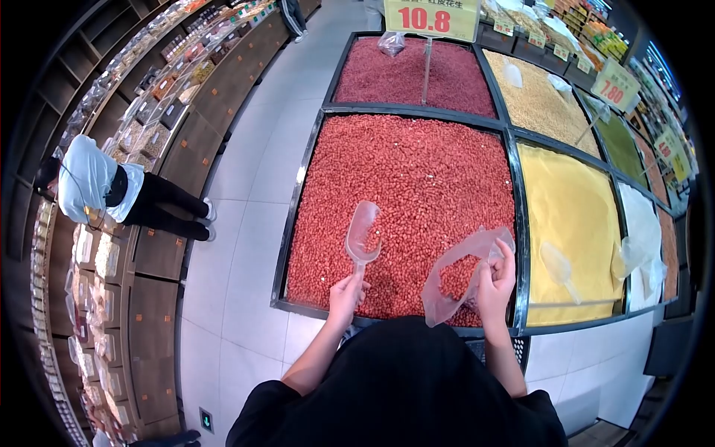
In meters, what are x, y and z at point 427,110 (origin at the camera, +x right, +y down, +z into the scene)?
(0.280, -0.476, 0.775)

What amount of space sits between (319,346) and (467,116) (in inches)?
36.60

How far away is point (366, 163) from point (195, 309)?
1813 millimetres

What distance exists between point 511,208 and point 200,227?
203.8cm

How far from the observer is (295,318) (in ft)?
4.737

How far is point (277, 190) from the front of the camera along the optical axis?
5.949 feet

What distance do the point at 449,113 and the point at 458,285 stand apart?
646 mm

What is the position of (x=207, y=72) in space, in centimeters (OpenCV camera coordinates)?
(-134.6, -144.4, 135.5)

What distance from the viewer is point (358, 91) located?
88.2cm

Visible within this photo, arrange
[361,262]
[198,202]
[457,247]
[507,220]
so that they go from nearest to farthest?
[457,247], [361,262], [507,220], [198,202]

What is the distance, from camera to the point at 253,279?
1550 mm

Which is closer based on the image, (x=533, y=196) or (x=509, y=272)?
(x=509, y=272)

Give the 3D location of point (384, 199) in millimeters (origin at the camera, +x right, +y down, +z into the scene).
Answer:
(80, -93, 650)

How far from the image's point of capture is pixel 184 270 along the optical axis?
157.3 cm

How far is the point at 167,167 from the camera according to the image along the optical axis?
122.3 cm

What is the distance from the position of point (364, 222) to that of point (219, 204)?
1.626 metres

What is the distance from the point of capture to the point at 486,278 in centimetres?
36.4

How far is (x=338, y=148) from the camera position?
77.9cm

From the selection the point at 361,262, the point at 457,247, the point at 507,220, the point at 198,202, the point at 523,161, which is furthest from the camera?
the point at 198,202

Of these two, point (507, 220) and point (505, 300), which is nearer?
point (505, 300)

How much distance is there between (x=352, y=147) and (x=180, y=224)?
152.1 centimetres

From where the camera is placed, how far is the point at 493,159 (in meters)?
0.705

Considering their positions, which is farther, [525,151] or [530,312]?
[525,151]
